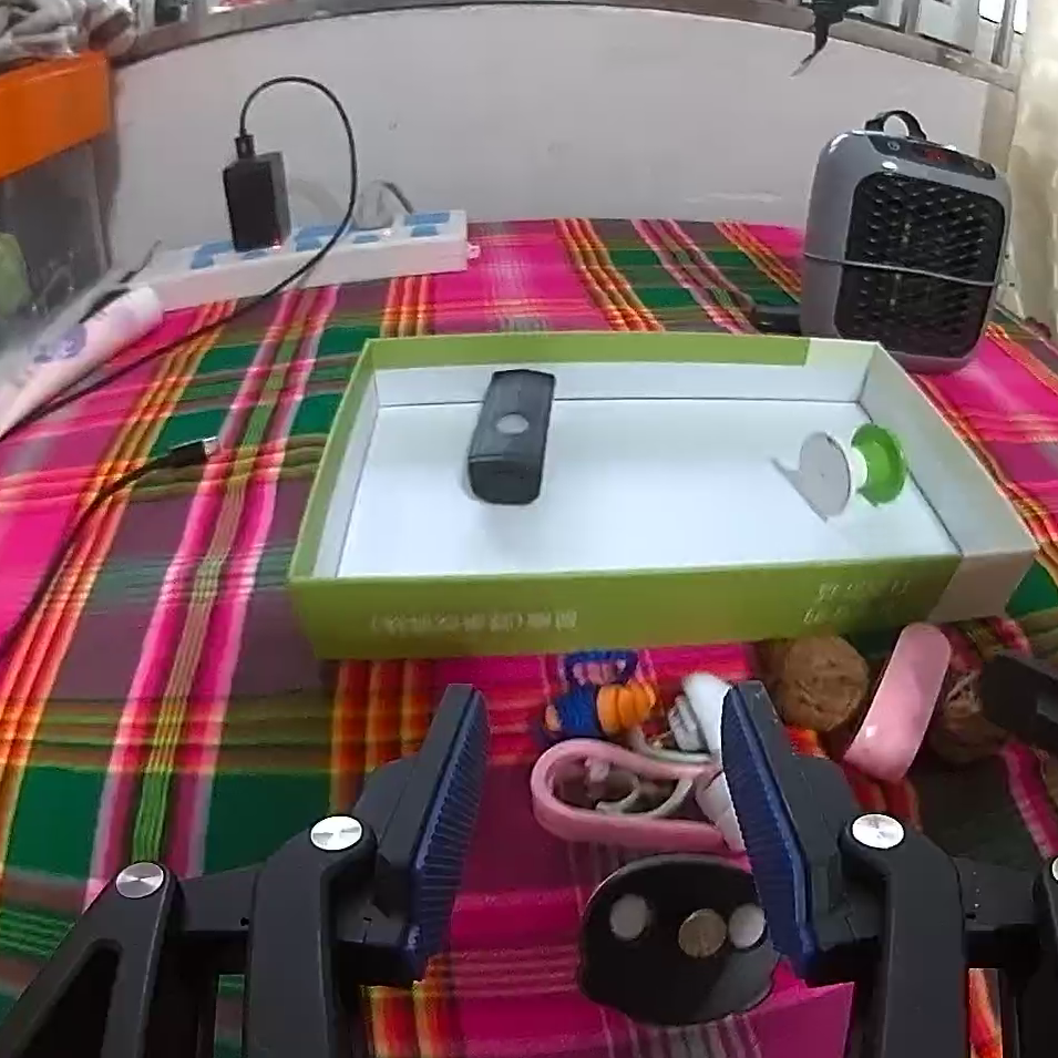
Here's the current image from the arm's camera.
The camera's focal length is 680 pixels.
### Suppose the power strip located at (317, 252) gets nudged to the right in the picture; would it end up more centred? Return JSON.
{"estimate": "yes"}

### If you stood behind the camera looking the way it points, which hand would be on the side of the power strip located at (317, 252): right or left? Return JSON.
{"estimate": "left"}

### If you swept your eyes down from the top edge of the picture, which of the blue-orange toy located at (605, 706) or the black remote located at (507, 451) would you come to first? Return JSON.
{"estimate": "the black remote"}

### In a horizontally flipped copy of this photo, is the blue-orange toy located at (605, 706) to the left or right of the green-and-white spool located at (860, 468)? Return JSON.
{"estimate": "right"}

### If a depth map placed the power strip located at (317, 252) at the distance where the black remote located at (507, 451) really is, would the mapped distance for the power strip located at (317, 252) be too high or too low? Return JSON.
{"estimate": "too low"}

